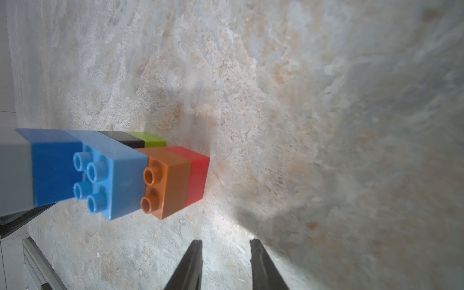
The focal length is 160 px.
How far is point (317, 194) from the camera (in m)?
0.09
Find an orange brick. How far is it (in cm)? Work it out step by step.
Location: (166, 173)
Edges: (145, 184), (188, 180)
Apparent size = √((188 − 145)² + (184 − 180)²) = 43 px
True size ≈ 2.5 cm
Depth = focal length × true size / apparent size = 160 × 2.5 / 43 = 9.3 cm
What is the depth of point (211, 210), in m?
0.12
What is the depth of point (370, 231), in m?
0.08
